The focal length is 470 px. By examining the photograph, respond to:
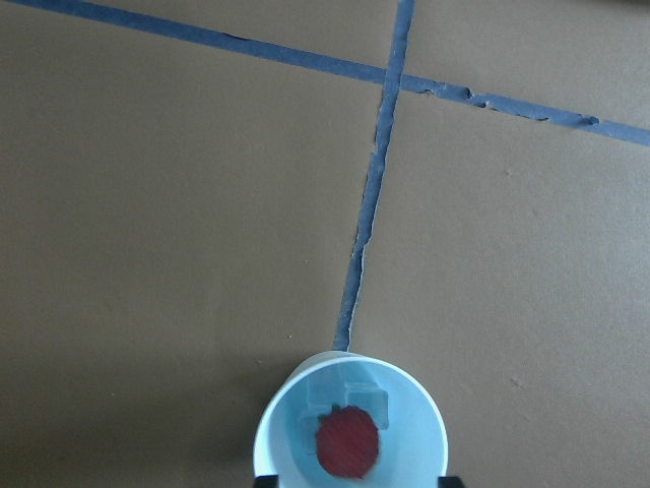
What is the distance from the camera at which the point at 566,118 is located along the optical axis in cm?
29.2

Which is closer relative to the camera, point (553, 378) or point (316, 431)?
point (316, 431)

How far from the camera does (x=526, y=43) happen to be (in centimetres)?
29.2

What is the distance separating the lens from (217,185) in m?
0.272

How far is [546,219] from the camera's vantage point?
11.31 inches

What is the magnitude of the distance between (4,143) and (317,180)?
0.579 feet

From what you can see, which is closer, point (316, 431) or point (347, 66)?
point (316, 431)

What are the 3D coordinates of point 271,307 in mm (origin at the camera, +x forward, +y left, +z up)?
(270, 31, -35)

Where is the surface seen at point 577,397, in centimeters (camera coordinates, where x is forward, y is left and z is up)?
(28.2, -15.1, -9.0)

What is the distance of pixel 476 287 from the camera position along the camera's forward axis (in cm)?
28.1

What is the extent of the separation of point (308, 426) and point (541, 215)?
18.6 centimetres

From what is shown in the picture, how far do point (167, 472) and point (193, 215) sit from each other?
143mm

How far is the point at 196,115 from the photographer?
0.896ft

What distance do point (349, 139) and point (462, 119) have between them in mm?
70

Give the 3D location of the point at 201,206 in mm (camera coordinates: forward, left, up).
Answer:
(270, 71, 23)

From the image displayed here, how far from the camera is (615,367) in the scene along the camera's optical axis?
286 millimetres

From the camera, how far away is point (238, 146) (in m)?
0.274

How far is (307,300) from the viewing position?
27.2 cm

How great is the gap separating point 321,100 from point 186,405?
0.626 ft

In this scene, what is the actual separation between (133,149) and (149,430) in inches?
6.19
